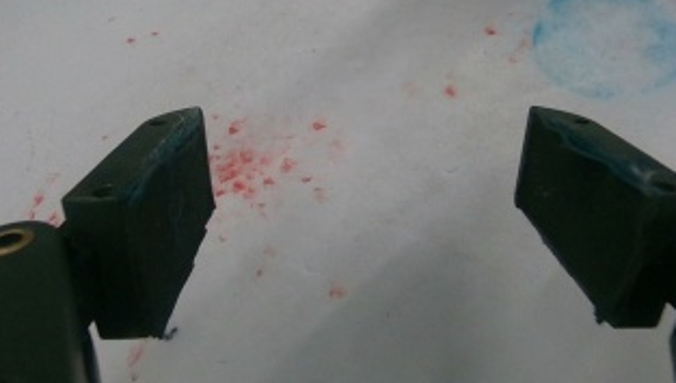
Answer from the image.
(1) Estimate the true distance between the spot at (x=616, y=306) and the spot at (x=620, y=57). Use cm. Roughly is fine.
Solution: 10 centimeters
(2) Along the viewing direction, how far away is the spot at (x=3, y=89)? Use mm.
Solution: 220 millimeters
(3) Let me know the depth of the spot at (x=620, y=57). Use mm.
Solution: 145 millimeters
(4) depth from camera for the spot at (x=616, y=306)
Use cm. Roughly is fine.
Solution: 8 centimeters
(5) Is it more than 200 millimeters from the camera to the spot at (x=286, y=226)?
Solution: nope
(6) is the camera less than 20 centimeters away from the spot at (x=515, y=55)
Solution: yep
